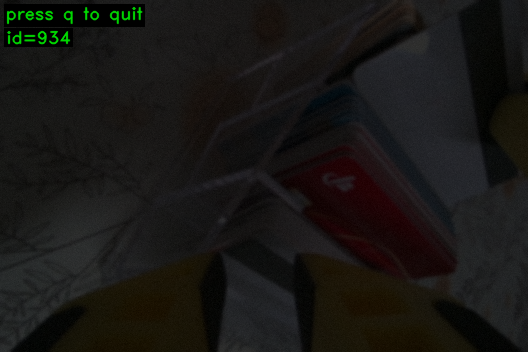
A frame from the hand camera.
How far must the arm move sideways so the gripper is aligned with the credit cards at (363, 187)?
I'd say 3.2 cm right.

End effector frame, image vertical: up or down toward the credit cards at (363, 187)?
It's up.

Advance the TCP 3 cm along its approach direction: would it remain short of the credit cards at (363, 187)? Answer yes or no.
No

